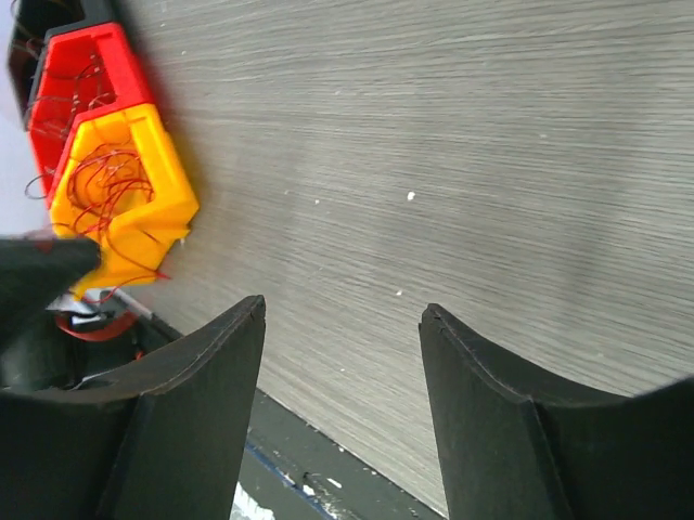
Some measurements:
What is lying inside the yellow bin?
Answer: Thin red wires
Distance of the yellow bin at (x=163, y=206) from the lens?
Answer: 14.8 inches
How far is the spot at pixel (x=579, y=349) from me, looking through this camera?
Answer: 8.2 inches
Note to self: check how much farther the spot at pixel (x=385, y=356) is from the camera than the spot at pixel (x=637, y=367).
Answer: 3.6 inches
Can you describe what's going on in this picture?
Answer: Two dark gripper fingers reach over a mostly bare, grey wood-grain surface dotted with small white specks. Colourful plastic bins holding loose, thin wires stand in the upper left, with some dark objects below them.
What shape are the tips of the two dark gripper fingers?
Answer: They taper to narrow, slightly rounded points.
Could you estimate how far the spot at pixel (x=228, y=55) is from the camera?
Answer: 14.7 inches
